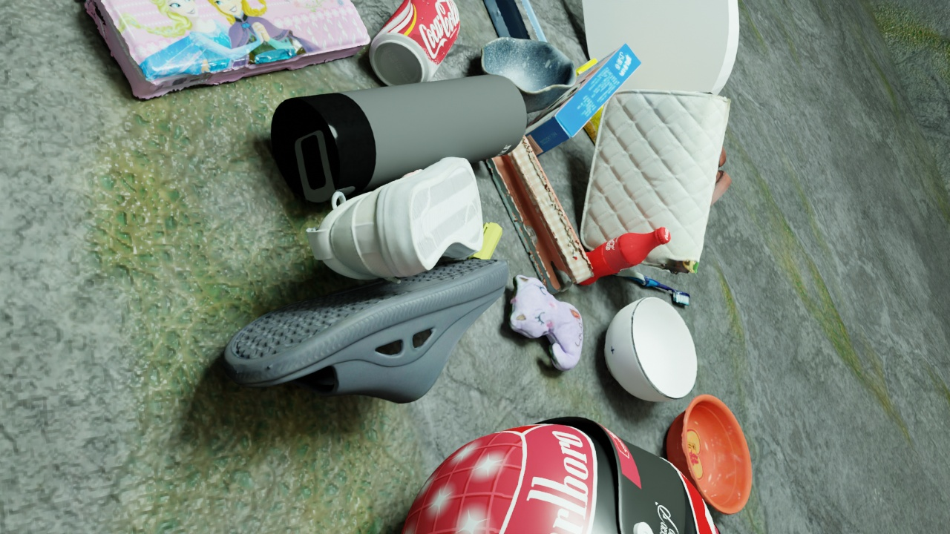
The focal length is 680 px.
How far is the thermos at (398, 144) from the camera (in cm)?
60.9
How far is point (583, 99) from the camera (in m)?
0.750
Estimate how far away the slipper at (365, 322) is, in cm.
51.8
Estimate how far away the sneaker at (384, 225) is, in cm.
55.3
